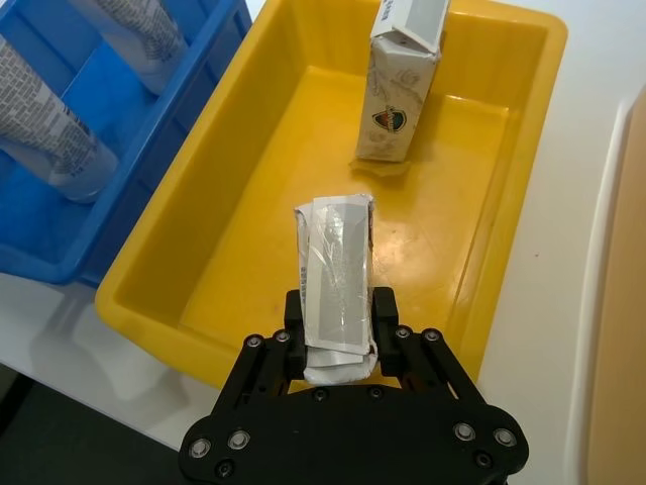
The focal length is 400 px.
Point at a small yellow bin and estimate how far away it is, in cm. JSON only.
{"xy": [252, 193], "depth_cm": 28.3}
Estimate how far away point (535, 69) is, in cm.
21.3
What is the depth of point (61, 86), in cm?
34.3
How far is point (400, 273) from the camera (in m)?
0.250
